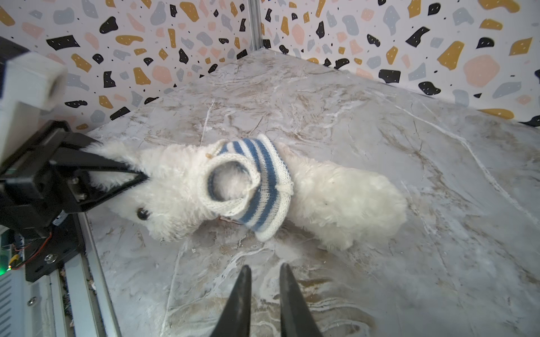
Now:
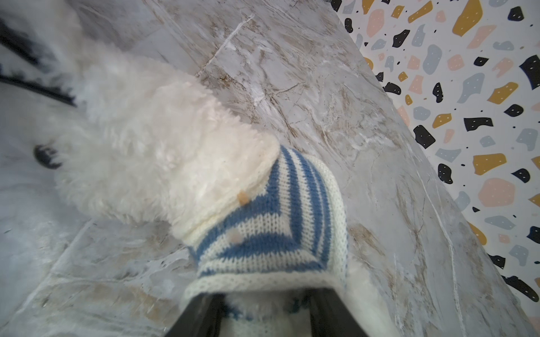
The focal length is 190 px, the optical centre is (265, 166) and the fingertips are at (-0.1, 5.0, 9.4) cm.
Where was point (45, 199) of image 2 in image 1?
[149, 274]
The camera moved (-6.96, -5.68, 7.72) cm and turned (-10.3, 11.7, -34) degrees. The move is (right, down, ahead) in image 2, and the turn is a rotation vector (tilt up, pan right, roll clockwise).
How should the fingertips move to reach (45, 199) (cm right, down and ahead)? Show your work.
Same point in image 1: (149, 274)
Lens distortion: small, but non-square pixels can throw off triangulation
Depth ≈ 15.5 cm
Right of the camera = (x − centre x) × depth ÷ focal length = (45 − 265) × 15.5 ÷ 190 = -17.9 cm
Down from the camera = (y − centre y) × depth ÷ focal length = (199 − 166) × 15.5 ÷ 190 = 2.7 cm
Offset = (right, down, depth) − fingertips = (-17.9, 2.7, 15.5) − (-0.1, 5.0, 9.4) = (-17.8, -2.3, 6.1) cm
If I closed now, would that point be between the fingertips? no
